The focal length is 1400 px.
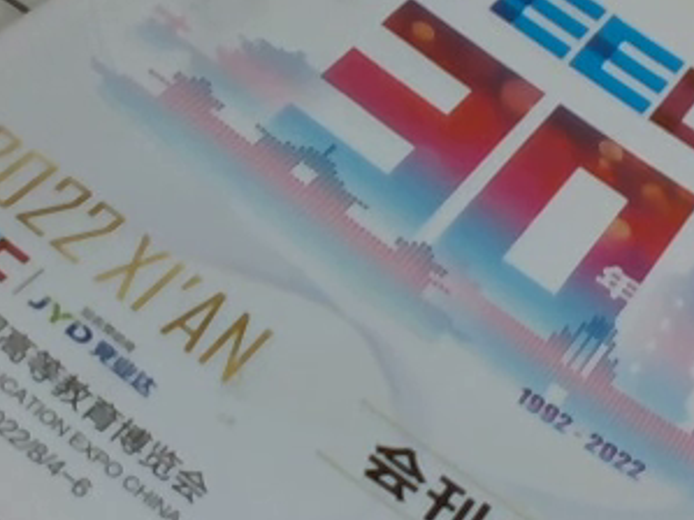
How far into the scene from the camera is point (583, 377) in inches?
13.14

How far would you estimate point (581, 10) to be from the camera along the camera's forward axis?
42.3cm

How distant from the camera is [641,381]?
33.9 centimetres

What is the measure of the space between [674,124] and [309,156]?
0.12 meters

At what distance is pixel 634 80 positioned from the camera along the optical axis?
0.41m

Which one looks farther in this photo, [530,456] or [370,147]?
[370,147]

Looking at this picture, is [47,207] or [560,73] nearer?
[47,207]

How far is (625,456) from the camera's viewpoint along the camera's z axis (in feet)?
1.06

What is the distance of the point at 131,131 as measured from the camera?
13.15 inches

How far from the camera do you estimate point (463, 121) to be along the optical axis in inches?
14.80

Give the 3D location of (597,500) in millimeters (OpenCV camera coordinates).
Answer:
(55, 53, 311)

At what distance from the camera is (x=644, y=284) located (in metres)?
0.36

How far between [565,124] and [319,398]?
126mm

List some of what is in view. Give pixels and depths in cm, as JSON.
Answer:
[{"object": "catalogue", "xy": [312, 330], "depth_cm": 31.5}]

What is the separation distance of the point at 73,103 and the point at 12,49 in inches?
0.82

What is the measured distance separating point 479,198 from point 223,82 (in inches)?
2.77

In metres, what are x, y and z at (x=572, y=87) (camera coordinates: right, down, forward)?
(0.062, -0.047, 0.400)

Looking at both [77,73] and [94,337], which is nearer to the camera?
[94,337]
